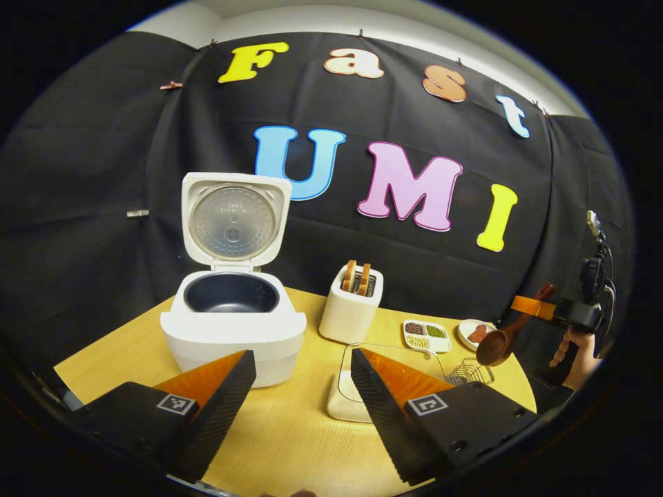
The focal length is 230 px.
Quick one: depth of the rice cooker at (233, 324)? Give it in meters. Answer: 0.271
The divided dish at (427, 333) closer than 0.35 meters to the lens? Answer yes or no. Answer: No
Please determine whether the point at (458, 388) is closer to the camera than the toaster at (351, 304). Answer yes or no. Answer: Yes
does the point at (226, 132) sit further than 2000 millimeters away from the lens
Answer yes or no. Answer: No
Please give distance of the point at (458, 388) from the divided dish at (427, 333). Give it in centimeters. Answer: 61.2
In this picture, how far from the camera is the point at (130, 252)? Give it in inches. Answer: 26.1
